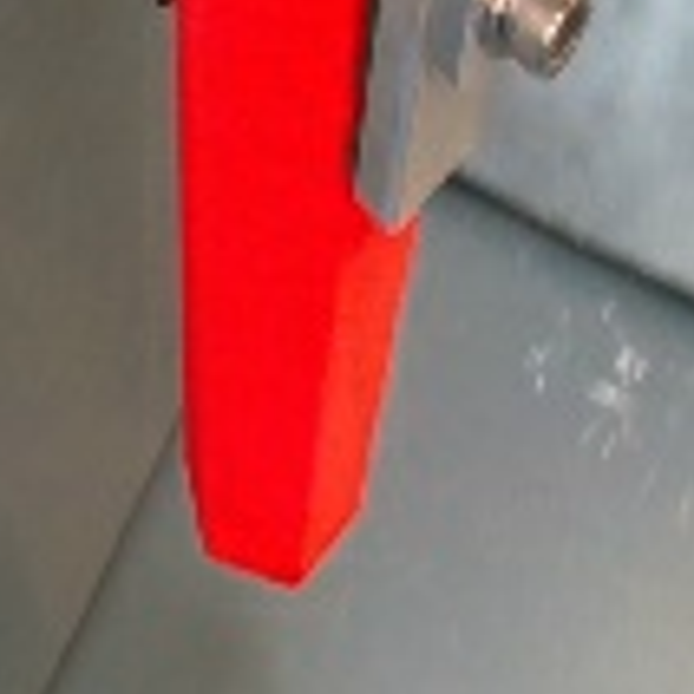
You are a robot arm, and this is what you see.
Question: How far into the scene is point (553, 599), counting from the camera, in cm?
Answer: 33.8 centimetres

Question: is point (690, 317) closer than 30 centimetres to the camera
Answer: no

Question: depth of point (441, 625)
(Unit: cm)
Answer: 32.8 centimetres

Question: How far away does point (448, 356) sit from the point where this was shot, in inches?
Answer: 14.7 inches

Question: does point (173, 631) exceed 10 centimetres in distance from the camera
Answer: yes

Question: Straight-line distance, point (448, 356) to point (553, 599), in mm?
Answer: 73 millimetres

